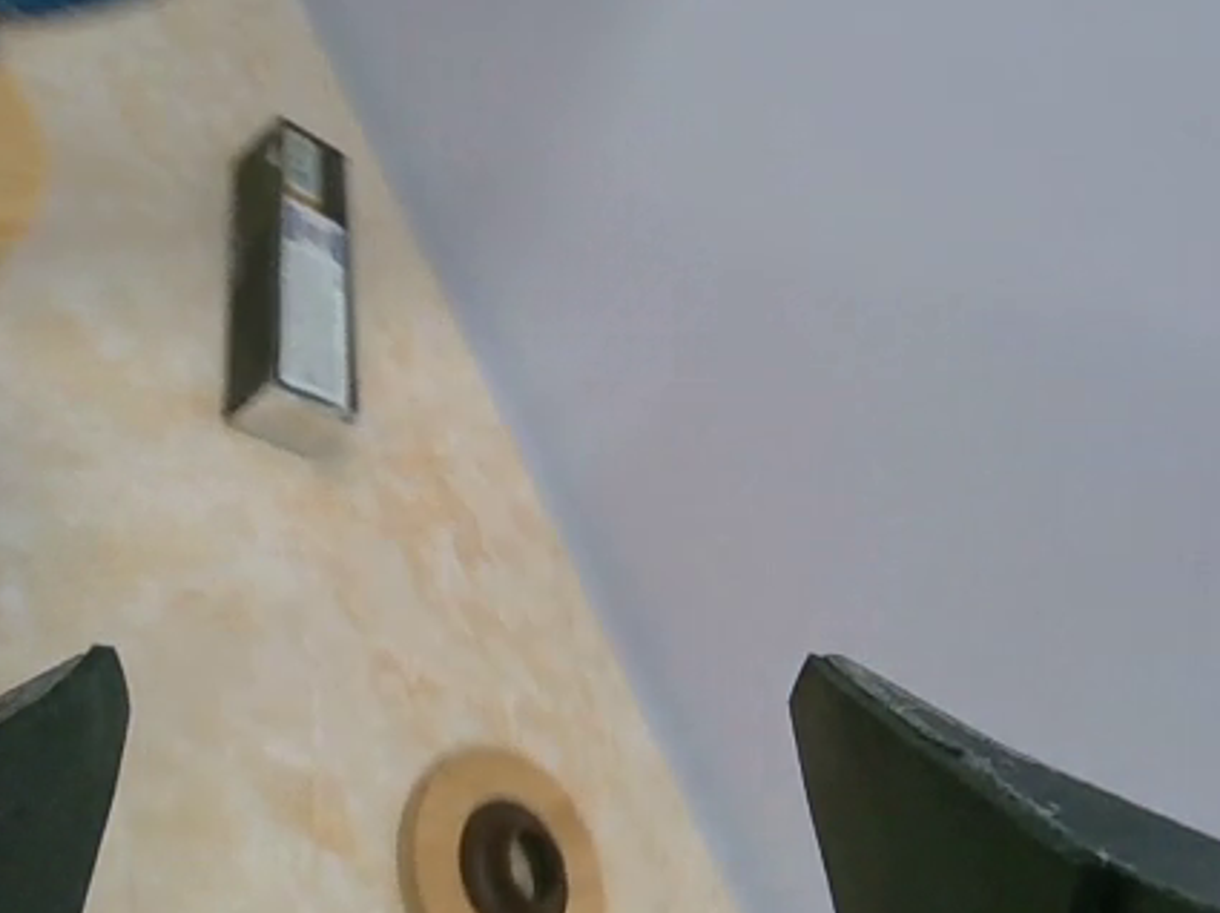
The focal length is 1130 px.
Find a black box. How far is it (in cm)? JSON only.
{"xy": [294, 380], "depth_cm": 52.6}
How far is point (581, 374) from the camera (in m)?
0.683
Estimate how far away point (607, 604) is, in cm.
68.9
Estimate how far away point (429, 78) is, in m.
0.719
